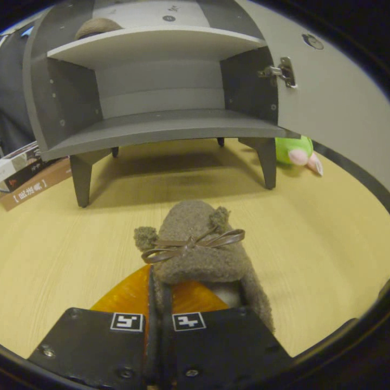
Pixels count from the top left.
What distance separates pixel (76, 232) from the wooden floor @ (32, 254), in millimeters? 94 mm
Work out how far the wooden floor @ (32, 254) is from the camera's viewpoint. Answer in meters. 0.163 m
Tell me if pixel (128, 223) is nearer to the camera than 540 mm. yes
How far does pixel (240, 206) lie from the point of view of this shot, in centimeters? 29.5 cm
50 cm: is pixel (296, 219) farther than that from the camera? no
